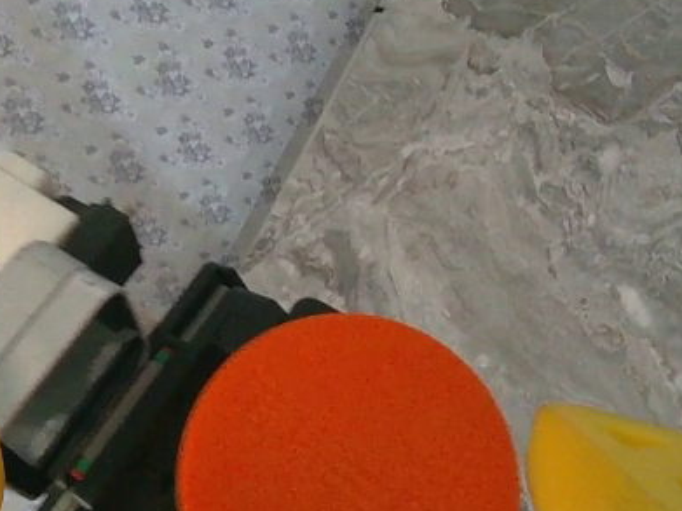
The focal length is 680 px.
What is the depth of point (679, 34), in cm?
48.2
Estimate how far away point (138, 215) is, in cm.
82.3
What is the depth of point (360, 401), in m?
0.104
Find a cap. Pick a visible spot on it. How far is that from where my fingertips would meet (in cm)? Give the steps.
Where the fingertips would meet: at (264, 441), depth ~ 9.3 cm
Cap: at (347, 463), depth ~ 9.8 cm
Ahead = object depth - fingertip depth = 9.8 - 9.3 = 0.5 cm
Right of the fingertips ~ 1.2 cm
Down from the fingertips ~ 0.5 cm
Distance = sqrt(ahead**2 + right**2 + down**2) = sqrt(0.5**2 + 1.2**2 + 0.5**2) = 1.4 cm
